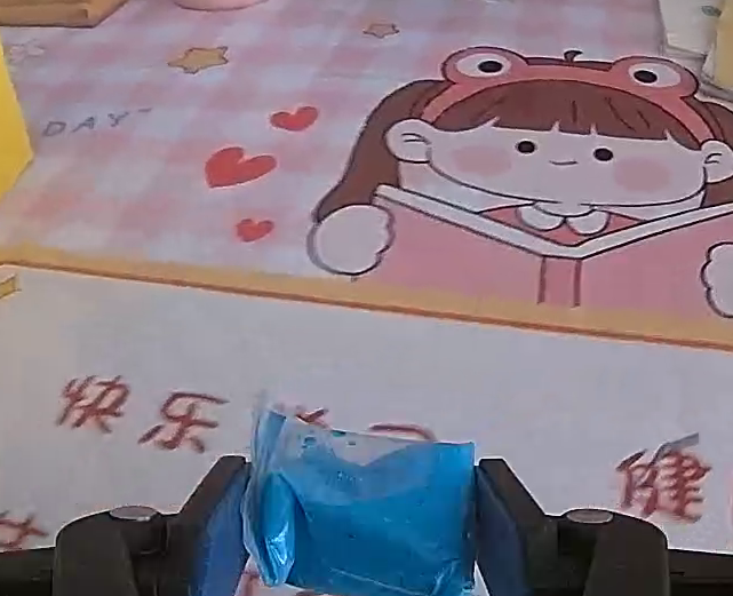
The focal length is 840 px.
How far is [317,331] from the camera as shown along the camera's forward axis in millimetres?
313

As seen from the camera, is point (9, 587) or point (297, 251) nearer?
point (9, 587)

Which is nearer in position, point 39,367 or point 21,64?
point 39,367

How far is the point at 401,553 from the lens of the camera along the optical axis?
12.0 cm

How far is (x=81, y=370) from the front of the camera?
12.01 inches

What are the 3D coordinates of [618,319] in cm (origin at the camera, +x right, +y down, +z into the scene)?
(9.3, 0.8, 30.6)

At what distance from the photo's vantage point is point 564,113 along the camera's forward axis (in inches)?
16.17

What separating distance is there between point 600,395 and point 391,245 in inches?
4.32

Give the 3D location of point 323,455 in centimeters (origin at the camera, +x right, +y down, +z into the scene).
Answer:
(-0.7, 2.4, 13.0)

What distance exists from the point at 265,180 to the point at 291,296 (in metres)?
0.081

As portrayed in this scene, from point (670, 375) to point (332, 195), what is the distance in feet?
0.551

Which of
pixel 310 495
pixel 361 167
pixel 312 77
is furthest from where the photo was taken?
pixel 312 77

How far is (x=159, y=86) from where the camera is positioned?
1.518 feet

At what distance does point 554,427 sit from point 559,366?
1.06 inches

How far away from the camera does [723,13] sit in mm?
460

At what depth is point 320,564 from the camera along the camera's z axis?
123 mm

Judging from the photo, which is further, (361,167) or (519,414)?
(361,167)

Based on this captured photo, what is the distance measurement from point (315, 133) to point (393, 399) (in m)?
0.174

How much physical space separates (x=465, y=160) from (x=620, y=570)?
319 mm

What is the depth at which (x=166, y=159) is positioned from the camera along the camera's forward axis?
40.6cm

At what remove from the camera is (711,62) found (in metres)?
0.428

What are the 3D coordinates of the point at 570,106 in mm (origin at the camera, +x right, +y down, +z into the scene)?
(103, -96, 415)

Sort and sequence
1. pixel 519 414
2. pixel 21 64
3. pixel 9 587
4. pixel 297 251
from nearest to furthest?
pixel 9 587 → pixel 519 414 → pixel 297 251 → pixel 21 64
